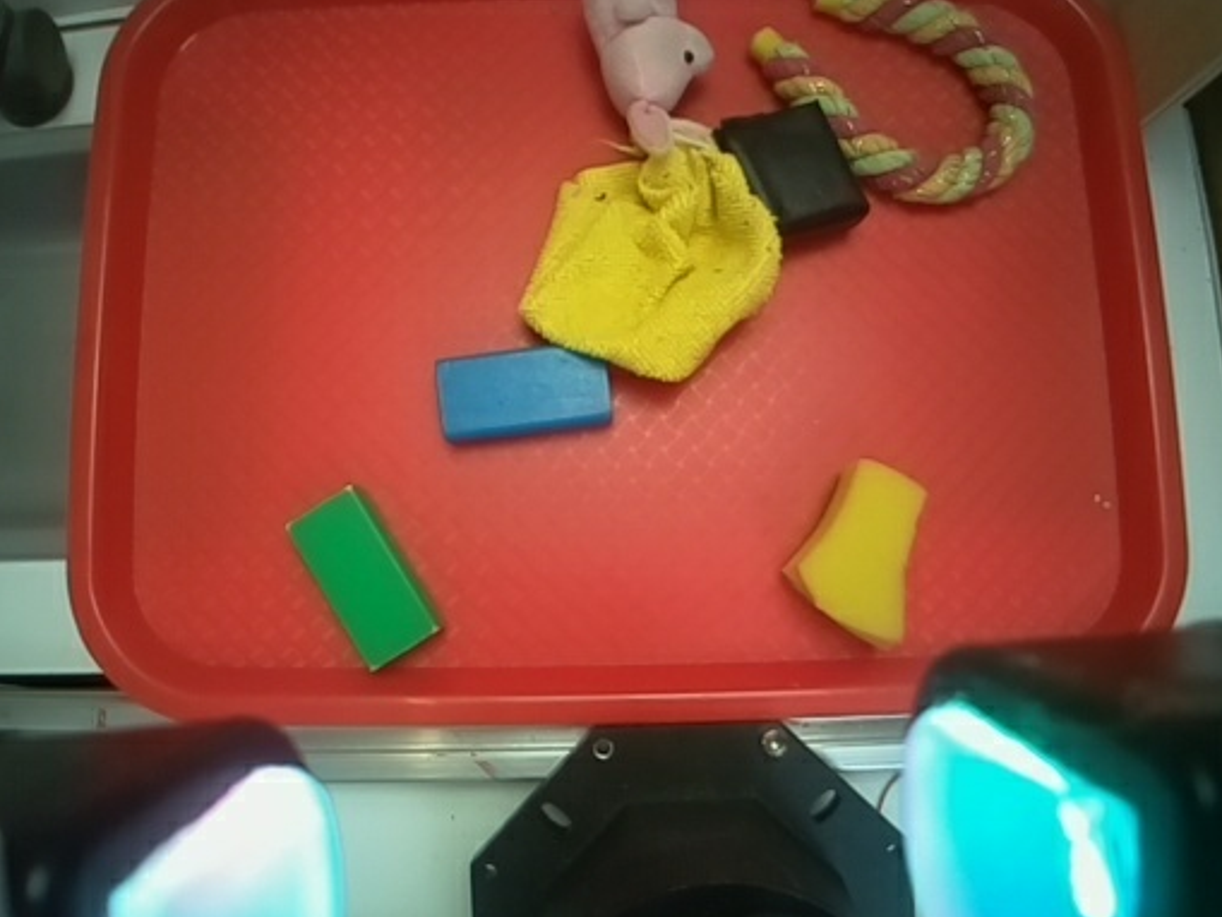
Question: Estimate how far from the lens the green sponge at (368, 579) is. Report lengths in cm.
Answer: Close to 27.3 cm.

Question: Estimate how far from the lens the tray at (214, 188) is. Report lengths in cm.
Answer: Close to 29.9 cm.

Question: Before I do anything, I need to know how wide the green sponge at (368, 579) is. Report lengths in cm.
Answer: Around 3.1 cm across.

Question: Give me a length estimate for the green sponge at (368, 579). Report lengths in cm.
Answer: Around 5.9 cm, longest side.

